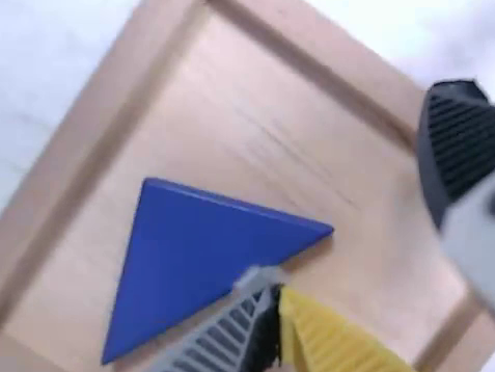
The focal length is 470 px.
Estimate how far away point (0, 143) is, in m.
0.125
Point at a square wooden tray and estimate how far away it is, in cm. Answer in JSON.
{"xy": [108, 104], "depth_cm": 11.8}
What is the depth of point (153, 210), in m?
0.115
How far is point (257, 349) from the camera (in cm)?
9.9
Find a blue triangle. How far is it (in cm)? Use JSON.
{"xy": [196, 254], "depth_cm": 11.7}
